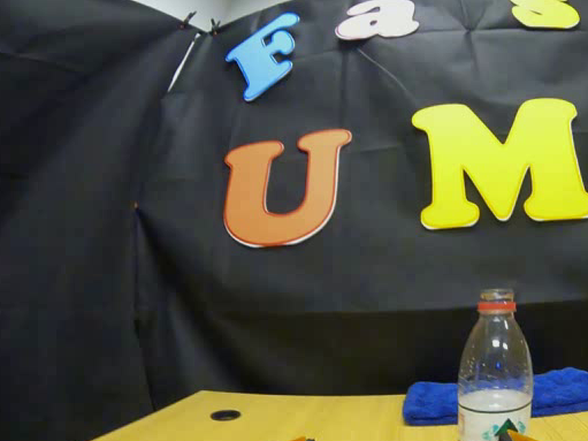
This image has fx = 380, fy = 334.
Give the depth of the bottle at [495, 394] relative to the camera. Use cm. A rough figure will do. 19 cm.
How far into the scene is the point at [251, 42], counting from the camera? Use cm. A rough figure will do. Approximately 101 cm.
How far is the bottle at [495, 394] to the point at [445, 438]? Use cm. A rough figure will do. They're about 22 cm apart.
